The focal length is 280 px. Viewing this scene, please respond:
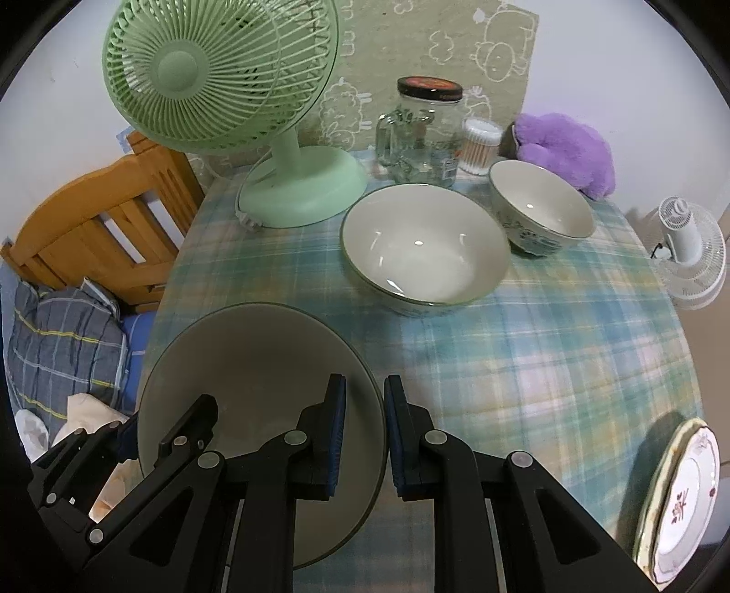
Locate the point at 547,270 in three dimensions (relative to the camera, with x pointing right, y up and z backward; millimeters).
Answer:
(202, 46, -257)

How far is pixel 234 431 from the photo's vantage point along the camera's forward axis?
137 mm

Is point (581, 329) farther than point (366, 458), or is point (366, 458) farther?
point (581, 329)

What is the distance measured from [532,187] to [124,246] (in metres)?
0.802

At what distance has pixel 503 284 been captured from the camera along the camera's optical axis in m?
0.249

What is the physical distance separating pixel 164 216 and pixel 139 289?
320 mm

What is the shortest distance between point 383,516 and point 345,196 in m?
0.317

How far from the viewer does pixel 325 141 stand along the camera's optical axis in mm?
375

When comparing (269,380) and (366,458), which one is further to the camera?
(269,380)

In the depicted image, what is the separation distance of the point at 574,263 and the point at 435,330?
0.682ft

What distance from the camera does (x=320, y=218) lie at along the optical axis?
0.986ft

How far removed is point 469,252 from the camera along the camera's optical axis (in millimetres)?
226

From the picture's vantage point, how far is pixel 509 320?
230 mm

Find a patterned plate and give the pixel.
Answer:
[680, 502]

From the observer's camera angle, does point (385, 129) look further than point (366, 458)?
Yes

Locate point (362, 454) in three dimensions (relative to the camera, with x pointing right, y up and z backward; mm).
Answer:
(0, -61, -111)

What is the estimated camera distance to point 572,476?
0.154 meters

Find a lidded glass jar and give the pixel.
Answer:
[424, 132]

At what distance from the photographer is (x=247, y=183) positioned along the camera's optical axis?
0.325 meters
